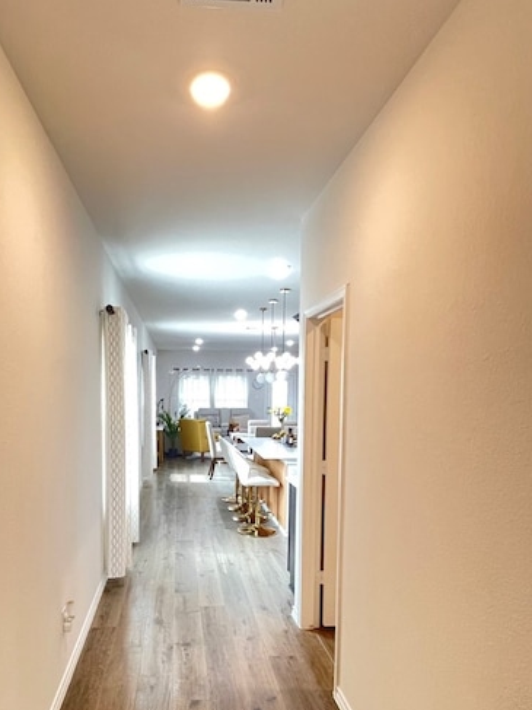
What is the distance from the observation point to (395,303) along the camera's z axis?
75.2 inches

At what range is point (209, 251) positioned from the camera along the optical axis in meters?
4.00

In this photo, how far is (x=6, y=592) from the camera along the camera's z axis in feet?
4.73

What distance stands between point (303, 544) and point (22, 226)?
2368 millimetres

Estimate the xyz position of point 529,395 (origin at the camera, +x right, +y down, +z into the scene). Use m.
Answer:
(0.56, 0.10, 1.16)

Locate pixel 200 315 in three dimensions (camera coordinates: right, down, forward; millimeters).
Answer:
(-1022, -515, 7605)

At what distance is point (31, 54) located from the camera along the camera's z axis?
1.67 m

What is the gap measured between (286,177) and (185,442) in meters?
9.22

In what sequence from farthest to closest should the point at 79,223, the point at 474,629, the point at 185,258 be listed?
the point at 185,258, the point at 79,223, the point at 474,629

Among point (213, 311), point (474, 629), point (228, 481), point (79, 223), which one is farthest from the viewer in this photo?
point (228, 481)

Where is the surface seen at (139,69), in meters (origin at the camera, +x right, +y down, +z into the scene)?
(-0.43, -0.91, 1.77)

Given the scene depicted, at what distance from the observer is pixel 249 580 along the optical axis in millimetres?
3913

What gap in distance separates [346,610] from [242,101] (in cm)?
215

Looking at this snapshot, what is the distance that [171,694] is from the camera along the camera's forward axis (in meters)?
2.26

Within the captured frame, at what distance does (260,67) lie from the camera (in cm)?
180

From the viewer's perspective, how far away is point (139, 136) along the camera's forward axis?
2.21 metres

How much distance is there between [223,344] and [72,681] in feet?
35.1

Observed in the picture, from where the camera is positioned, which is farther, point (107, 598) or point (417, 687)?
point (107, 598)

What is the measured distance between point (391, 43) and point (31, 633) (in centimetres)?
234

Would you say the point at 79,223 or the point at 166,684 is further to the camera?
the point at 79,223

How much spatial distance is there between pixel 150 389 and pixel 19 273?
6.63 metres

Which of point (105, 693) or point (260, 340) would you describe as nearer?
point (105, 693)

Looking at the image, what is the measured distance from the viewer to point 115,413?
388cm
